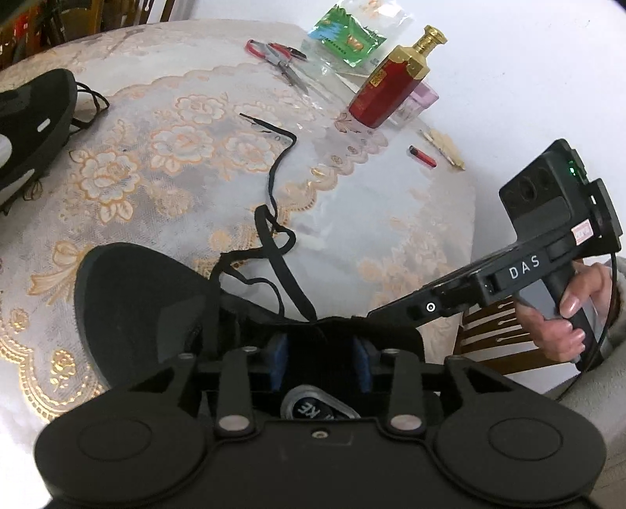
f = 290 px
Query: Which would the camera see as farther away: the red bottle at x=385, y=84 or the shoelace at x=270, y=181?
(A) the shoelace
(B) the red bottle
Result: B
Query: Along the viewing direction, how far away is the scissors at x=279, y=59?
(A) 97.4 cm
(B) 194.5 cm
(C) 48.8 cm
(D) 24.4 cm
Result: C
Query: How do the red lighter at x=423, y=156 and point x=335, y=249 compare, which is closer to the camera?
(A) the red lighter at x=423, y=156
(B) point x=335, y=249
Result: B
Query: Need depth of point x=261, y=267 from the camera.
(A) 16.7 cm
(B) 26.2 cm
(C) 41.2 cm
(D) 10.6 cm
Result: B
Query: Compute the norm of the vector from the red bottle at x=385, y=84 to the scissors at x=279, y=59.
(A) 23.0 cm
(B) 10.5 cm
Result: A
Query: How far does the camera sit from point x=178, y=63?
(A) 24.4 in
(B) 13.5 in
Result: B
